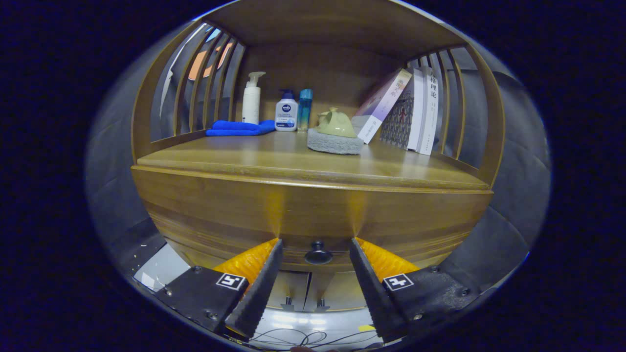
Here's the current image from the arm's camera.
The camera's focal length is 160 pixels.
how far away is the countertop at (293, 164) from the teal bottle at (304, 108)
Answer in mm. No need to be exact. Write numbers in words.

three hundred twenty-three millimetres

how far away is the surface at (356, 163) from the pale teapot at (335, 123)
Answer in mm. No need to be exact. Write numbers in words.

seventy-five millimetres

how far away is the folded blue cloth at (239, 128) from the small white-and-blue bottle at (286, 114)
Answer in mm. No need to be exact. Write numbers in words.

one hundred forty millimetres

how far away is the white pump bottle at (252, 99) from the surface at (209, 85)
Answer in mm. No need to be exact. Write numbers in words.

one hundred twenty-five millimetres

